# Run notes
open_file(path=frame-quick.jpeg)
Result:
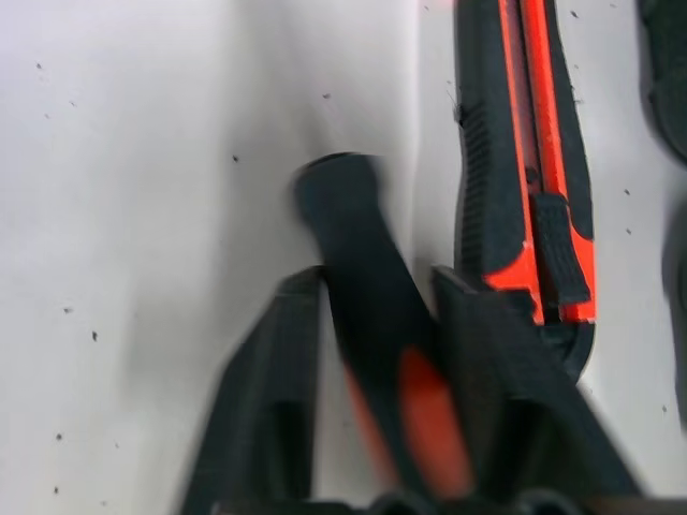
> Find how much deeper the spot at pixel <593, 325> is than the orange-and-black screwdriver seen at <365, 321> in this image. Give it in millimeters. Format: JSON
{"answer_mm": 26}
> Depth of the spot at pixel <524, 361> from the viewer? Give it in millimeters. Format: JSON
{"answer_mm": 65}
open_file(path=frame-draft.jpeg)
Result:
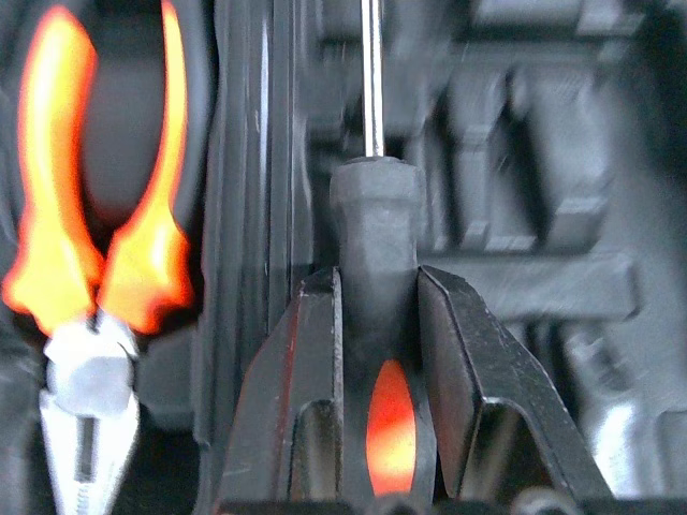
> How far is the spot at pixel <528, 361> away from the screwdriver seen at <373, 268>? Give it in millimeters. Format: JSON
{"answer_mm": 36}
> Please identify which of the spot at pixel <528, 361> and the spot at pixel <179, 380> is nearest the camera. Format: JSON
{"answer": "spot at pixel <528, 361>"}
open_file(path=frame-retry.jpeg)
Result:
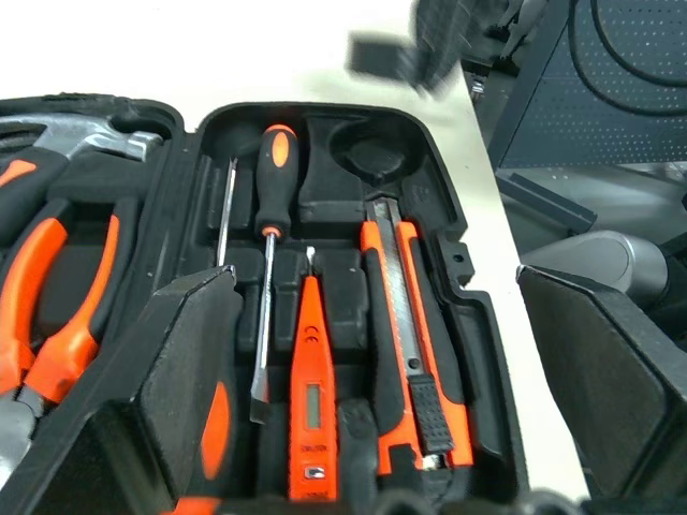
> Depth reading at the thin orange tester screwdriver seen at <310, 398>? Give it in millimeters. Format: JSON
{"answer_mm": 164}
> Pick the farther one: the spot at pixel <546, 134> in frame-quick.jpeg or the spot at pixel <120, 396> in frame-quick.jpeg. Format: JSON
{"answer": "spot at pixel <546, 134> in frame-quick.jpeg"}
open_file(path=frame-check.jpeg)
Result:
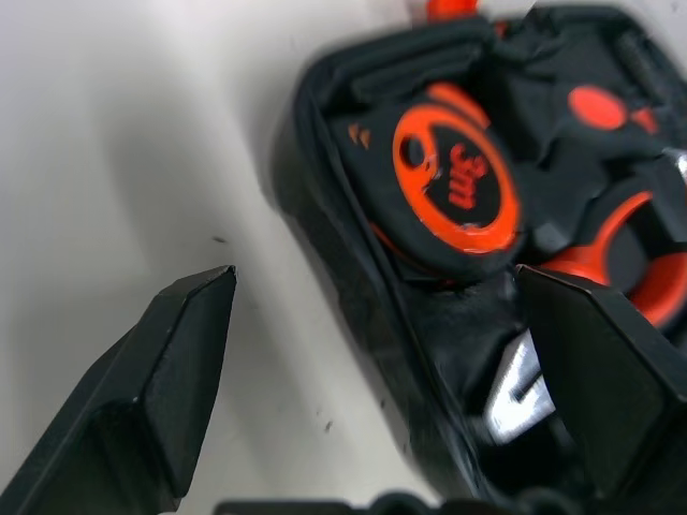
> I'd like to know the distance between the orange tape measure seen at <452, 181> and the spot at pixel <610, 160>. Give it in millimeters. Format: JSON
{"answer_mm": 84}
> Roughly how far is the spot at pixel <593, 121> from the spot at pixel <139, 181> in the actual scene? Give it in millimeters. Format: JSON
{"answer_mm": 159}
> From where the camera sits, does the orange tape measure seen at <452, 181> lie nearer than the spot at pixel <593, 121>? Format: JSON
{"answer": true}
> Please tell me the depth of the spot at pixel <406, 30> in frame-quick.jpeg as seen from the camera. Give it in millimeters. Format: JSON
{"answer_mm": 124}
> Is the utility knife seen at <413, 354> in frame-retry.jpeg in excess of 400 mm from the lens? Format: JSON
{"answer": false}
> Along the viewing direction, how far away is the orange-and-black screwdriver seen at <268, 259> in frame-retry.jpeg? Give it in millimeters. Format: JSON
{"answer_mm": 203}
